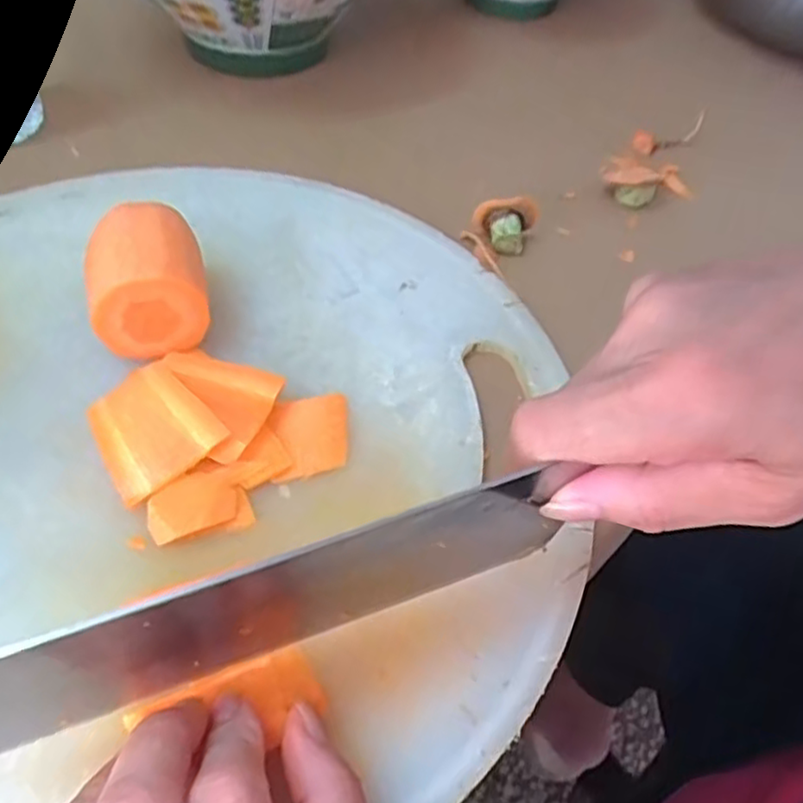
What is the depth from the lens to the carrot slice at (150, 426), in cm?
26.3
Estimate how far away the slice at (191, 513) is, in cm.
25.1
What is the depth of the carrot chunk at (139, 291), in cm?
29.6
